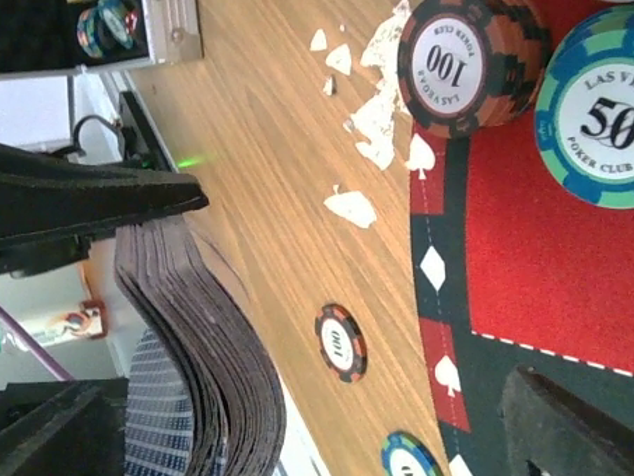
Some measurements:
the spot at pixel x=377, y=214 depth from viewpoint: 22.9 cm
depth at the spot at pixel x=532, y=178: 15.9 cm
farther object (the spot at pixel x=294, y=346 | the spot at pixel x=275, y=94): The spot at pixel x=294, y=346
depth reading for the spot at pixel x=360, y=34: 21.1 cm
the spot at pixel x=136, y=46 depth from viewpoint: 38.2 cm
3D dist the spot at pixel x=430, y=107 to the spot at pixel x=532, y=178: 3.6 cm
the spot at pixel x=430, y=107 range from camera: 15.9 cm
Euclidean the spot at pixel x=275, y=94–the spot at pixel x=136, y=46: 16.4 cm
